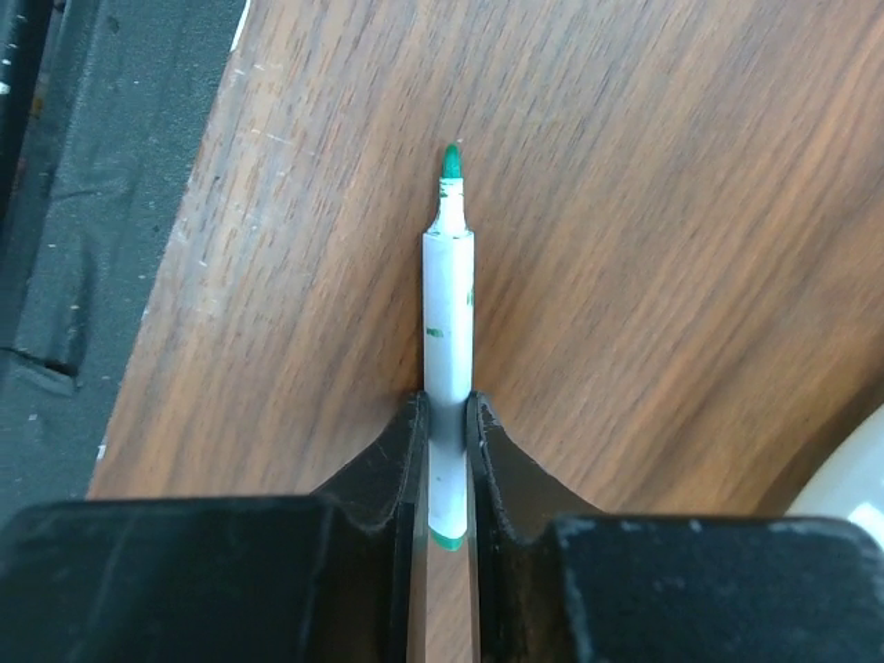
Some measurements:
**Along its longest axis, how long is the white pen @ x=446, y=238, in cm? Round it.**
approximately 11 centimetres

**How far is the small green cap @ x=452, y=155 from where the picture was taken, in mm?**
approximately 128 millimetres

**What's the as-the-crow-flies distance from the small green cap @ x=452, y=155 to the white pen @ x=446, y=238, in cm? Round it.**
approximately 2 centimetres

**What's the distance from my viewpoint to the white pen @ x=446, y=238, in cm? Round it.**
approximately 13 centimetres

